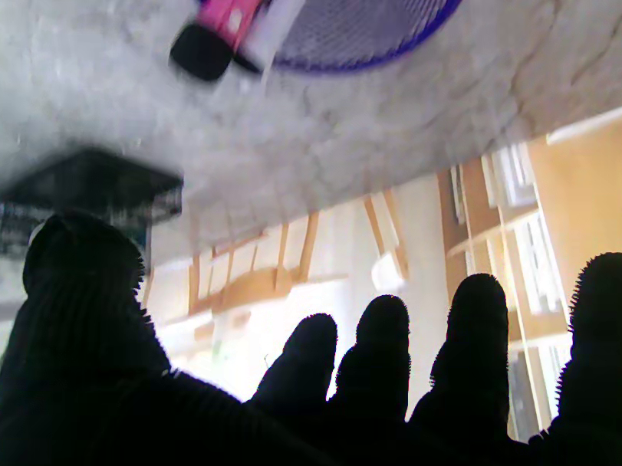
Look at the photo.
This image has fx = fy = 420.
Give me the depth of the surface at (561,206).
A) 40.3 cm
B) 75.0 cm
A)
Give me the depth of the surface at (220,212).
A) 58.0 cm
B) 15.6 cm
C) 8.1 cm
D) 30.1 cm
A)
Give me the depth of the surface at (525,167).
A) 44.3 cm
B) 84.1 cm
A)
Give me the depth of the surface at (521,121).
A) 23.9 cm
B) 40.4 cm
B)
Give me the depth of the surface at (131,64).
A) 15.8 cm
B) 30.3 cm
B)
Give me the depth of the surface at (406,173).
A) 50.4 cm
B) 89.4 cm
A)
